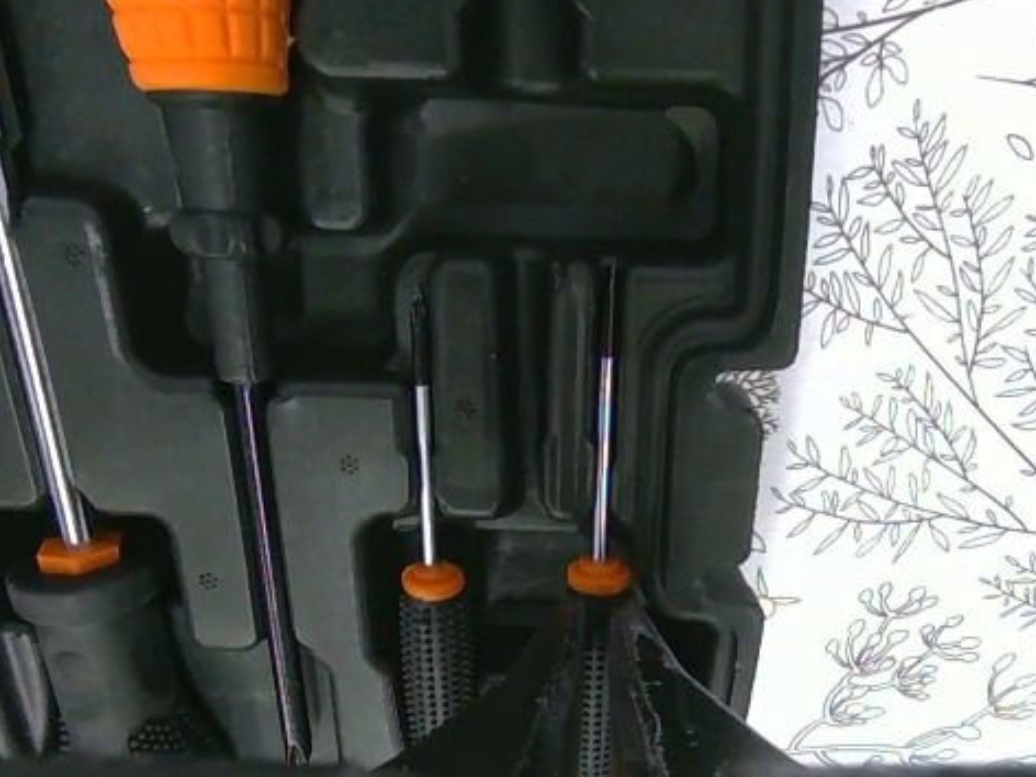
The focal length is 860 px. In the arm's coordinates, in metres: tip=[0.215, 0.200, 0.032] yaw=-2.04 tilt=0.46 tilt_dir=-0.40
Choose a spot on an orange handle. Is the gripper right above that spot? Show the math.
Orange handle: pixel (194, 31)
Going straight down, the gripper lands at: (602, 546)
Offset right in the picture ≈ -0.051 m
Offset up in the picture ≈ 0.090 m
Picture right, in the arm's axes = (cos(yaw), sin(yaw)) = (cos(-2.04), sin(-2.04)) = (-0.452, -0.892)
Picture up, in the arm's axes = (-sin(yaw), cos(yaw)) = (0.892, -0.452)
Move = offset right * picture right + offset up * picture up = -0.051 * (-0.452, -0.892) + 0.090 * (0.892, -0.452) = (0.103, 0.005) m
Target = tip + move = (0.215, 0.200) + (0.103, 0.005) = (0.318, 0.205) m
Distance to move = sqrt(0.103^2 + 0.005^2) = 0.103 m
Lined up (within 0.02 m)? 0.103 >= 0.02, so no
